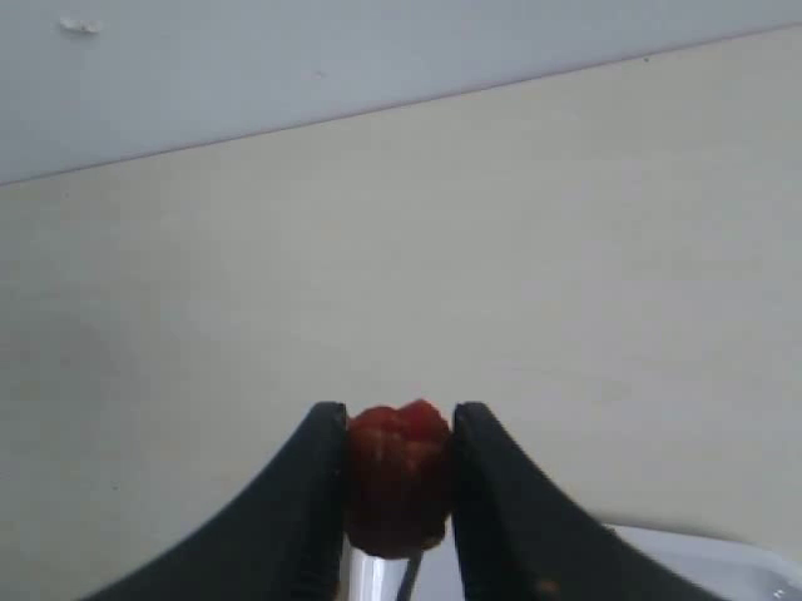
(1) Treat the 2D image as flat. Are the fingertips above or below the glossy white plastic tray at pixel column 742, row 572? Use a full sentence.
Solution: In the 2D image, the fingertips are above the glossy white plastic tray at pixel column 742, row 572.
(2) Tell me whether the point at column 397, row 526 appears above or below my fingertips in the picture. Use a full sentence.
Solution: In the picture, the point at column 397, row 526 is below the fingertips.
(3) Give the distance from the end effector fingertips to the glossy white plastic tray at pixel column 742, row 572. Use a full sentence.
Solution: The straight-line distance between the gripper tips and the glossy white plastic tray at pixel column 742, row 572 is 18.3 centimeters.
